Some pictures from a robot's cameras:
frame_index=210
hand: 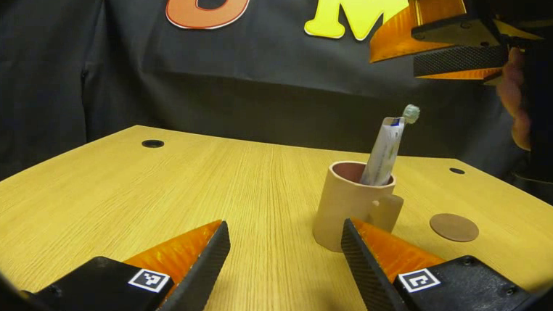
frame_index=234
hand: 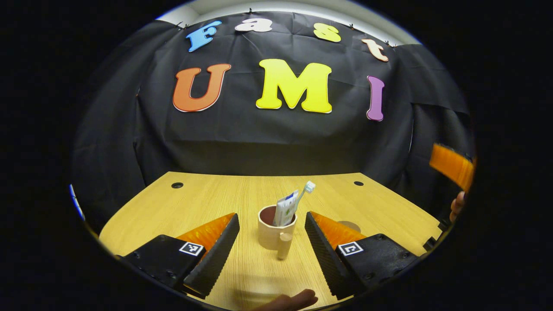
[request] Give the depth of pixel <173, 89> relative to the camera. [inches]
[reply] I'd say 17.9 inches.
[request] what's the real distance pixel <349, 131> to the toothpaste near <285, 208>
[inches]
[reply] The distance is about 23.3 inches.
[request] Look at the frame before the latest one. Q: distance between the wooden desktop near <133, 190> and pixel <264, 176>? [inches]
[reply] I get 9.1 inches.
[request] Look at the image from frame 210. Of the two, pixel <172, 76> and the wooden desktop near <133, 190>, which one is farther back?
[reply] Pixel <172, 76>, by depth.
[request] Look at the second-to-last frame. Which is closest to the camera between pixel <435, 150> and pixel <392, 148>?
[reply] Pixel <392, 148> sits closer.
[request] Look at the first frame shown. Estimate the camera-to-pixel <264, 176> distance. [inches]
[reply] 16.8 inches.
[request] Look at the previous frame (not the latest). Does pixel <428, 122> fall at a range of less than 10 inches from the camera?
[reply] No
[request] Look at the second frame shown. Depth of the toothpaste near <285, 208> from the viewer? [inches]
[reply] The camera is 7.2 inches from the toothpaste near <285, 208>.
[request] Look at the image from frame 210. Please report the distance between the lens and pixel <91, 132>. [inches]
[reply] It's roughly 20.7 inches from the lens.
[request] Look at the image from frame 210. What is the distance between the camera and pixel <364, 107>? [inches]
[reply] 22.5 inches or so.
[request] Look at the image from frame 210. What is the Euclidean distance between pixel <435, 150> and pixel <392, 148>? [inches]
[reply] 24.4 inches or so.
